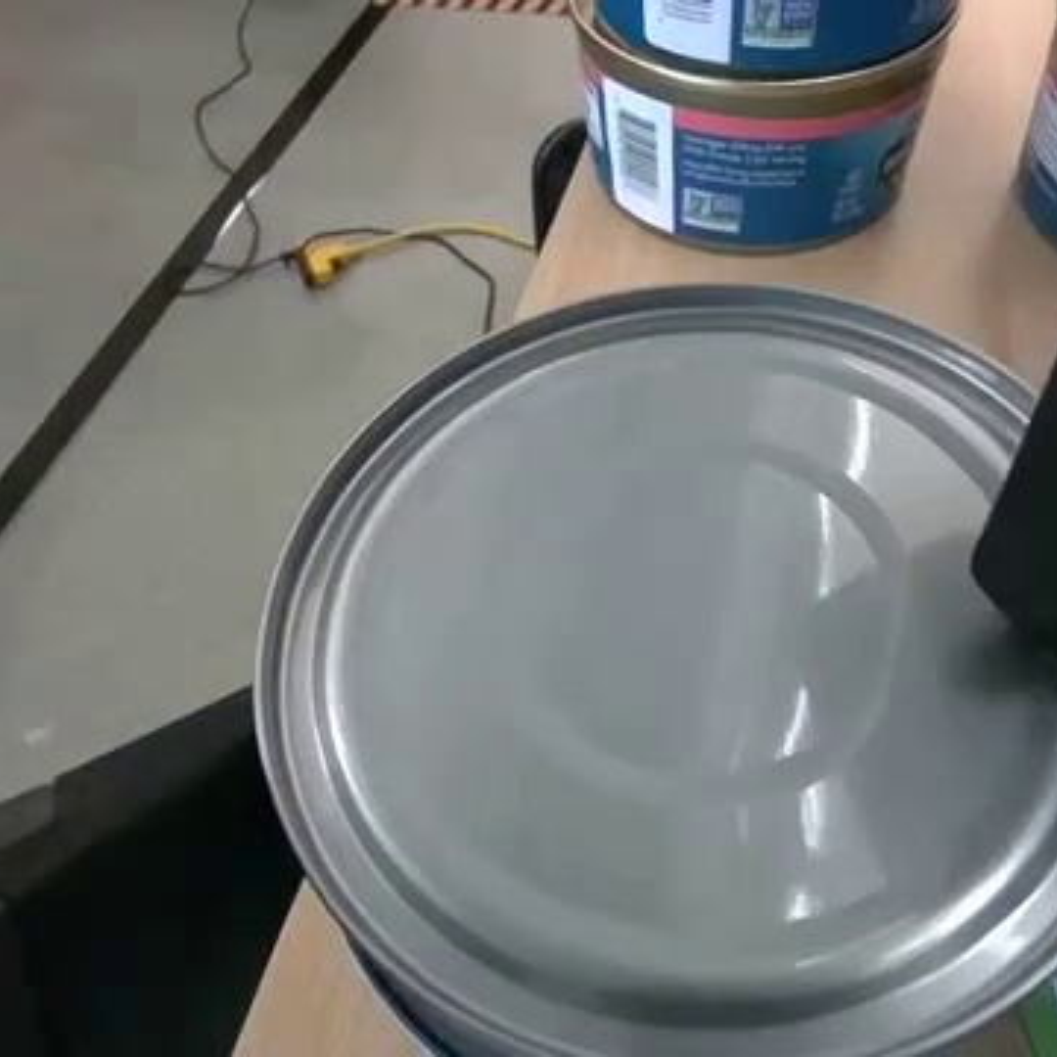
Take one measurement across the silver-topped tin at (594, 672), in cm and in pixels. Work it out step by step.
Actual size ≈ 6.9 cm
Endpoints: (259, 672), (1055, 672)
Apparent size = 1055 − 259 = 796 px
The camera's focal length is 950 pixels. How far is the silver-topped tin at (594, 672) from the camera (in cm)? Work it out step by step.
Depth = focal length × actual size ÷ apparent size = 950 × 6.9 ÷ 796 = 8.2 cm
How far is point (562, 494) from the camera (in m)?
0.094
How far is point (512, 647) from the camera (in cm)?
8.6
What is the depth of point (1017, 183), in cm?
22.9
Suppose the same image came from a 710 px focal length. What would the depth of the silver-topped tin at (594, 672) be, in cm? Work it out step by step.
Depth = focal length × actual size ÷ apparent size = 710 × 6.9 ÷ 796 = 6.2 cm
